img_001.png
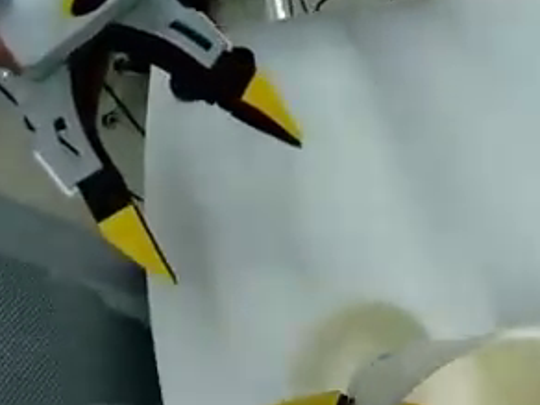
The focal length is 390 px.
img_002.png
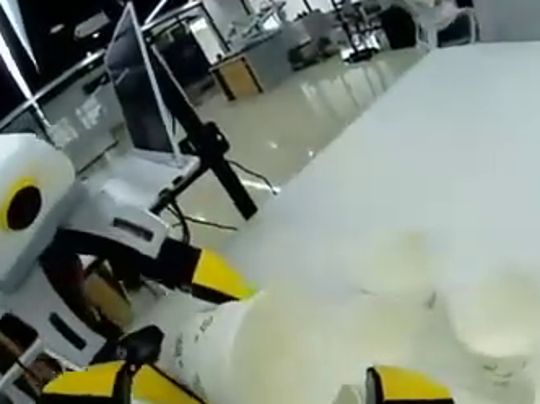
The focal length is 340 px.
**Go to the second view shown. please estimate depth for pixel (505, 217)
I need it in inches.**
12.7

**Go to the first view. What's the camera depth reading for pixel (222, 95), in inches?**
8.3

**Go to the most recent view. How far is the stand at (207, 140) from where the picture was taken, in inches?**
23.5

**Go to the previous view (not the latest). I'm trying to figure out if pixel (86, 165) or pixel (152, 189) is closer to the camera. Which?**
pixel (86, 165)

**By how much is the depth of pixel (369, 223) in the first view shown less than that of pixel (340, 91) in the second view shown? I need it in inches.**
113.5

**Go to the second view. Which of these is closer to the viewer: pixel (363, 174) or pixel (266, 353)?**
pixel (266, 353)

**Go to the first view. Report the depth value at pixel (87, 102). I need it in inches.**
7.6

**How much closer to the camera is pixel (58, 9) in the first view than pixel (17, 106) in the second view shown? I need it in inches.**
153.8

